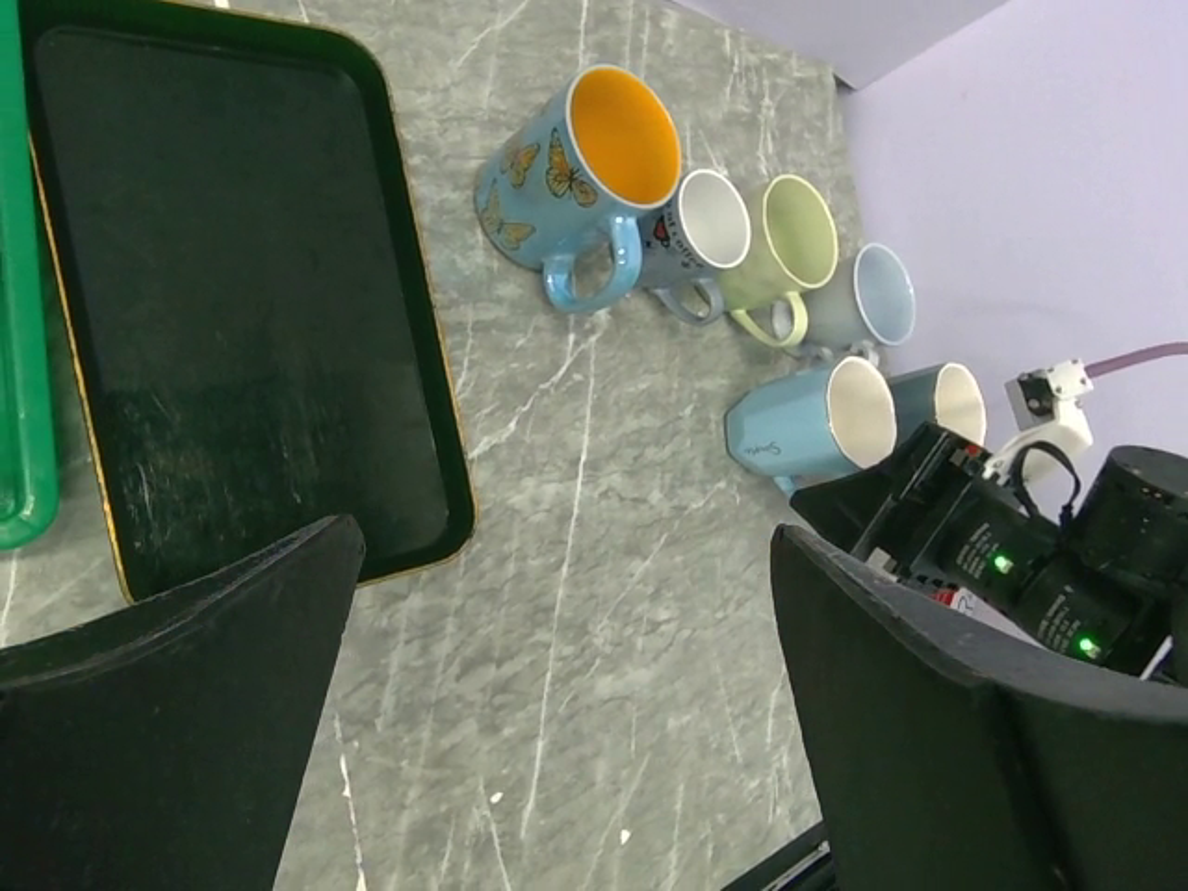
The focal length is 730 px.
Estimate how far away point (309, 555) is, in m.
0.124
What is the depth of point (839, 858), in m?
0.107
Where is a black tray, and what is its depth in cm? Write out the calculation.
Pixel: (223, 297)
Edges: (68, 317), (419, 245)
Size in the image = sqrt((419 - 68)^2 + (317 - 245)^2) = 358 px
Physical size: about 18.3 cm
Depth = focal length * physical size / size in the image = 730 * 18.3 / 358 = 37.3 cm
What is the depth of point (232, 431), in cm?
37.5
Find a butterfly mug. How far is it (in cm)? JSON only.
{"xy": [557, 177], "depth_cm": 40.9}
